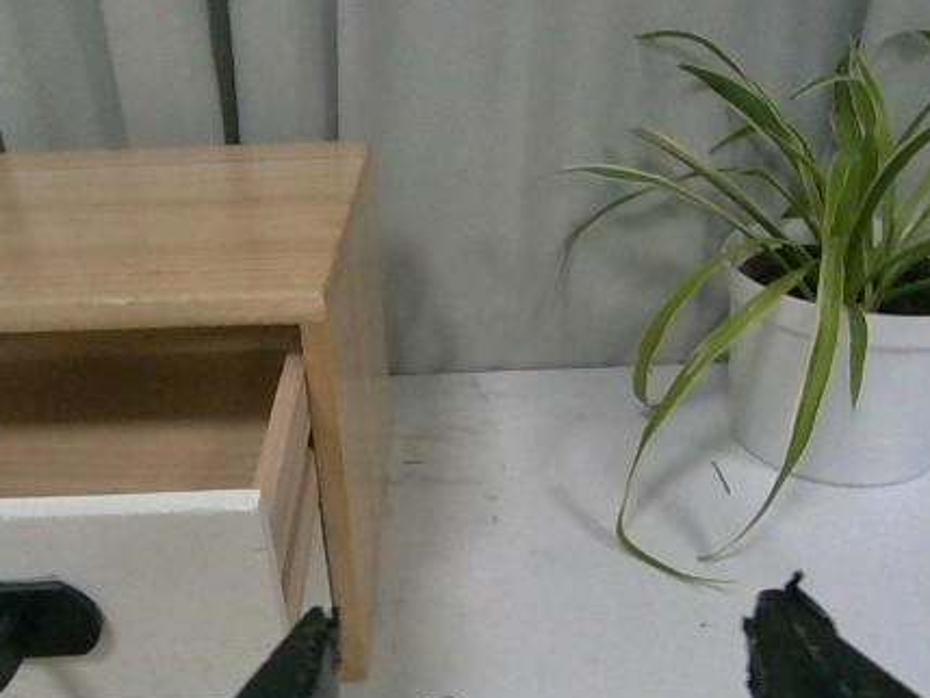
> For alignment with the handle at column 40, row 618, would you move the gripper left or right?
Going by the photo, left.
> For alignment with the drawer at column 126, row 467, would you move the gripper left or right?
Going by the photo, left.
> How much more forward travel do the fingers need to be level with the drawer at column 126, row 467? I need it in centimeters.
The drawer at column 126, row 467: 24.3 cm.
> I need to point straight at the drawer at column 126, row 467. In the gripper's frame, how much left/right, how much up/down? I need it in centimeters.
Move the gripper 14.5 cm to the left and 13.8 cm down.
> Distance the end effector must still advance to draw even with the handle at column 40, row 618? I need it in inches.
Close to 4.4 in.
